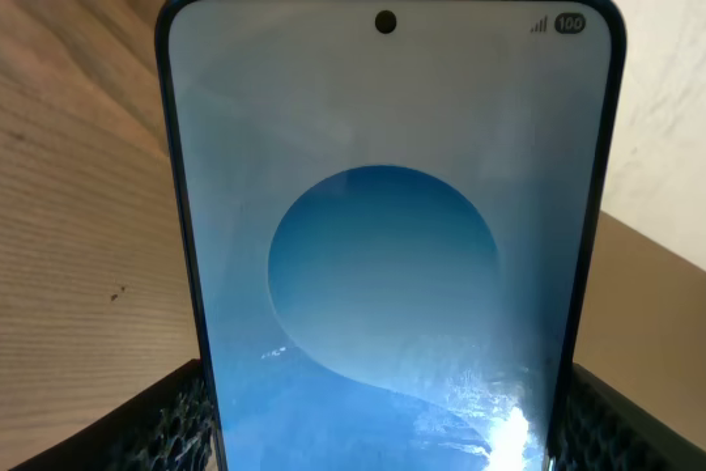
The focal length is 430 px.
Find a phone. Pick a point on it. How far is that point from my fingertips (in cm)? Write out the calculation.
Where the fingertips would meet: pixel (384, 386), depth ~ 9.5 cm
Phone: pixel (390, 126), depth ~ 7.0 cm
Ahead = object depth - fingertip depth = 7.0 - 9.5 = -2.5 cm
Right of the fingertips ~ 0.1 cm
Down from the fingertips ~ -5.2 cm
Distance = sqrt(ahead**2 + right**2 + down**2) = sqrt((-2.5)**2 + 0.1**2 + (-5.2)**2) = 5.8 cm
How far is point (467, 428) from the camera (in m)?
0.09
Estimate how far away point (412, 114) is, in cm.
7.0
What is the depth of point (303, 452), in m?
0.09
